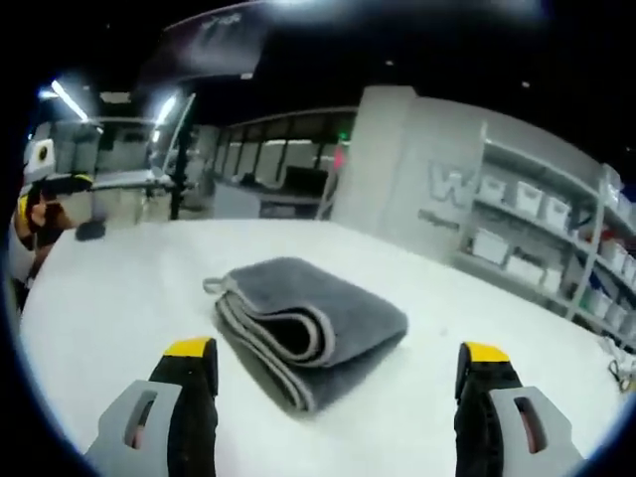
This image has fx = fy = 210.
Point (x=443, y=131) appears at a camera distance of 2.05 meters.
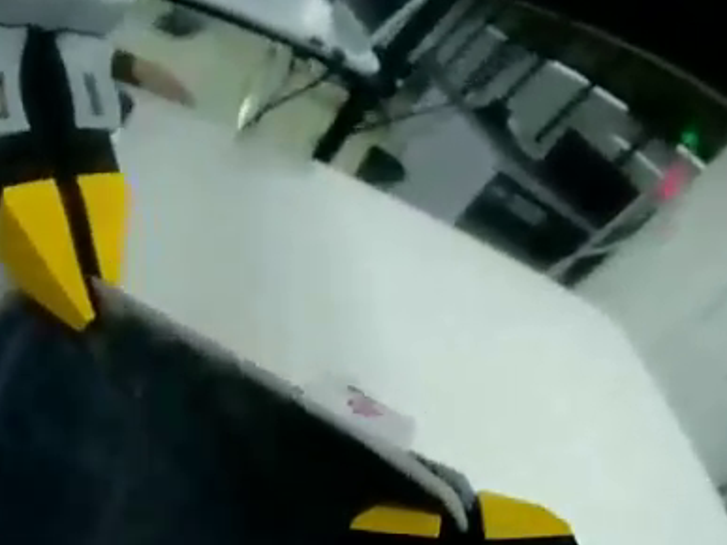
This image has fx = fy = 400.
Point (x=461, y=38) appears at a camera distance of 4.78 meters.
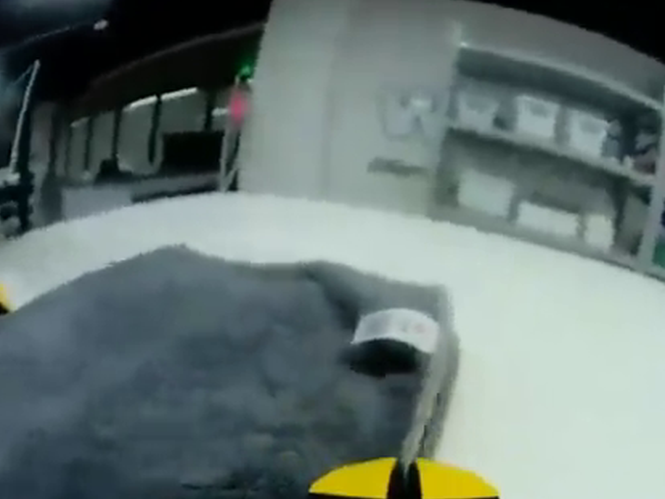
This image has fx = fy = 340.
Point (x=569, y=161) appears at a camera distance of 2.12 meters.
